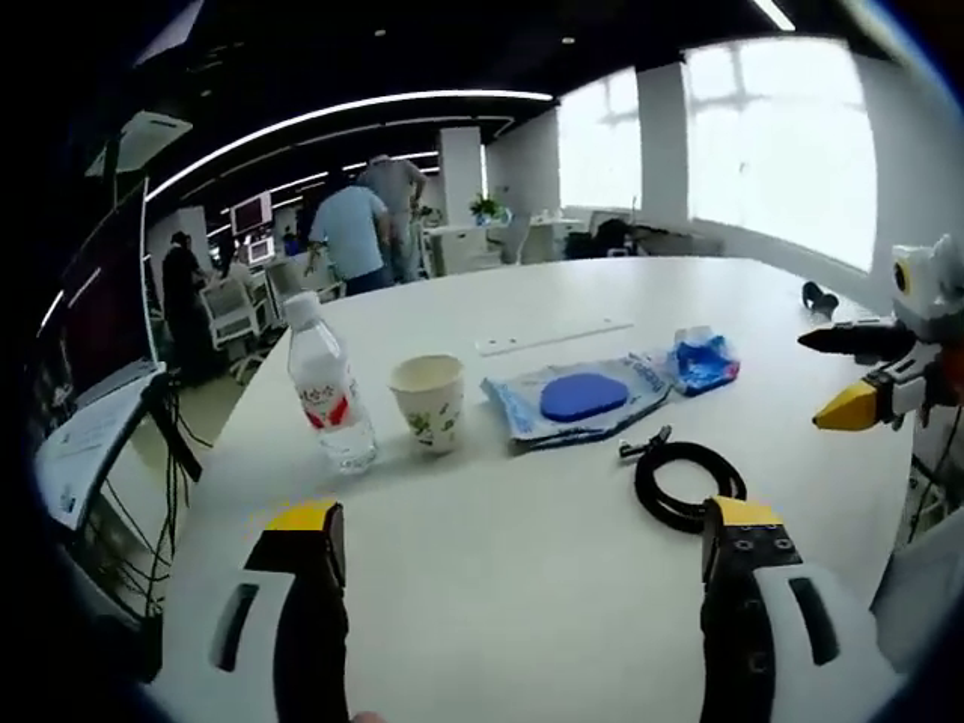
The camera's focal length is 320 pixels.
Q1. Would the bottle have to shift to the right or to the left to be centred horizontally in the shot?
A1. right

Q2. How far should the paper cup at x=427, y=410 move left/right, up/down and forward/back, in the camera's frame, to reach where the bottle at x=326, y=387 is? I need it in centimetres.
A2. 7.8 left, 2.1 up and 4.3 back

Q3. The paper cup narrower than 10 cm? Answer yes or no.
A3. Yes

